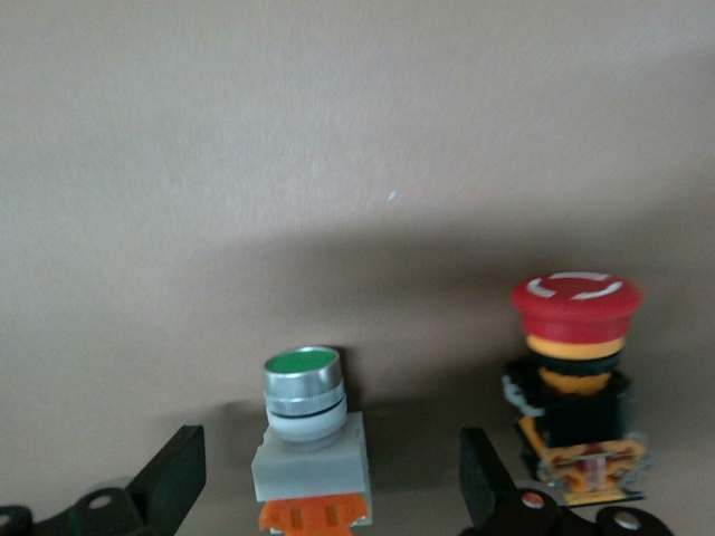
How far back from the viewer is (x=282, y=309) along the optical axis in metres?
0.163

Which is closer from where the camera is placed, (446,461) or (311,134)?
(311,134)

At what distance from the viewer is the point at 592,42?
147 mm

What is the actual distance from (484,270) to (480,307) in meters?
0.014

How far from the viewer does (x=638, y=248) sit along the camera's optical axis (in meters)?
0.159

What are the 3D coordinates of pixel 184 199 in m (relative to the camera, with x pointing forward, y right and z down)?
(0.156, -0.064, -0.027)

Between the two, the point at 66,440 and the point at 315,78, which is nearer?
the point at 315,78

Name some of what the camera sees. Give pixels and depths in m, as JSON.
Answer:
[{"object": "upright green-capped button", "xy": [302, 430], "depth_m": 0.146}]

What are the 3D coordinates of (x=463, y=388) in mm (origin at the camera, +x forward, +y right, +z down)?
(168, 40, 45)

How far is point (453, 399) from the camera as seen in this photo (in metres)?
0.168

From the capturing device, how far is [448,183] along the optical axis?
0.155 meters

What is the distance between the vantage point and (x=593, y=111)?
0.151 m

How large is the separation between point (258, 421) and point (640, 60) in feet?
0.628

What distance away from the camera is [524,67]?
148mm

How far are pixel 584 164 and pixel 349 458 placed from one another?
0.429 ft

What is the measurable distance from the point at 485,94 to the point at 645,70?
0.183 feet

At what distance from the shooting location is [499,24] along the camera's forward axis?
0.479ft
